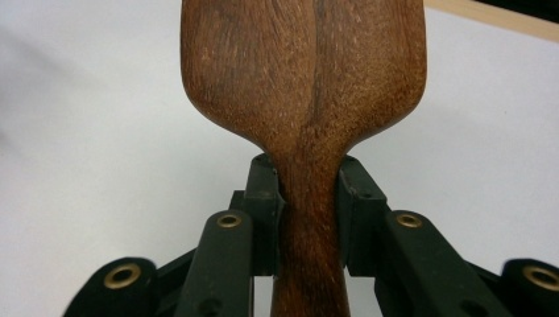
How much distance separates the camera from pixel (355, 93) in millimeters?
It's 73 mm away.
Depth of pixel (244, 103) from the viewer in millimeters?
Around 74 mm.
Where along the depth axis is pixel (480, 49), counting from the camera in millimeters?
292 mm.
Estimate how far from the lens pixel (120, 81) is. Report lengths in millimeters.
Maybe 282 mm.
Which sits further from the lens, pixel (177, 46) or pixel (269, 250)?
Pixel (177, 46) is further.
Depth of pixel (282, 120) from the viewer in millimeters?
Pixel (282, 120) sits about 74 mm away.
How far is it from pixel (244, 103) over to pixel (120, 81) in millimeters?
I'd say 262 mm.
